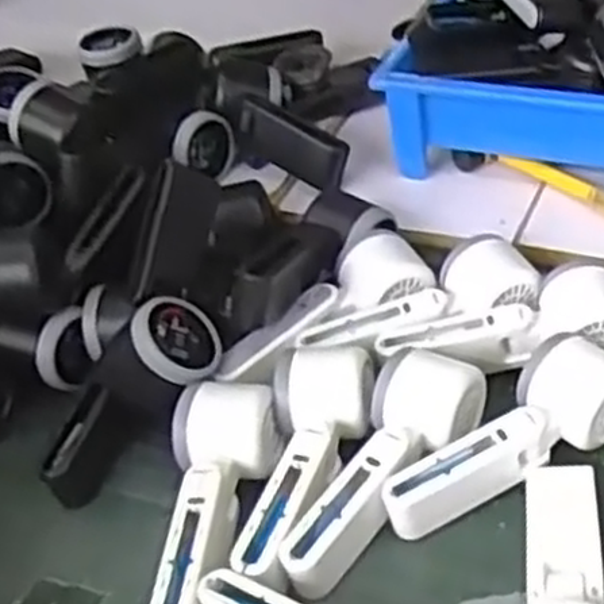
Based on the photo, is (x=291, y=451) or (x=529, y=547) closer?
(x=529, y=547)

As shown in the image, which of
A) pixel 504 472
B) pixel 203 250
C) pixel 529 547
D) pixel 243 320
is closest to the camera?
pixel 529 547

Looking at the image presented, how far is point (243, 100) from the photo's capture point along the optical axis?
2.694 ft

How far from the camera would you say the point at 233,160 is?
2.788 ft

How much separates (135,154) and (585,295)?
0.37 meters

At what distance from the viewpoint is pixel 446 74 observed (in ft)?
2.51

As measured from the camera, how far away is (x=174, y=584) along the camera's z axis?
51.8 centimetres

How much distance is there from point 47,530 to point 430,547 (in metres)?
0.25

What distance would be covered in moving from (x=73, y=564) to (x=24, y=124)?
344 millimetres

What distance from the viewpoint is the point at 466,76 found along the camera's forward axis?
0.76 metres

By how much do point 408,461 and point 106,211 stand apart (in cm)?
31.7

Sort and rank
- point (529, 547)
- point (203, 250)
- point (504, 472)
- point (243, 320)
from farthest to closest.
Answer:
point (203, 250) → point (243, 320) → point (504, 472) → point (529, 547)

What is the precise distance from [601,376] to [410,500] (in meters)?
0.14

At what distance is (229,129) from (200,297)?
19.7 cm

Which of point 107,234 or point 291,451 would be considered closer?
point 291,451

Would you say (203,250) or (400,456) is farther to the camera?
(203,250)

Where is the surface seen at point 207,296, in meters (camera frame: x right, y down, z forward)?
(-0.065, -0.002, 0.705)

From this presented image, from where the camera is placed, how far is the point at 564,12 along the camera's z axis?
719mm

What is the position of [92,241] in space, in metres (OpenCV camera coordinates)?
(-0.146, -0.041, 0.731)

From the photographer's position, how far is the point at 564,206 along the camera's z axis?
2.375 feet

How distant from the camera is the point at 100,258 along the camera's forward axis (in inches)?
28.40

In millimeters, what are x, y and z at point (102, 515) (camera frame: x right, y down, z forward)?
(-125, 137, 627)

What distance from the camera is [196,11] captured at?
1186mm
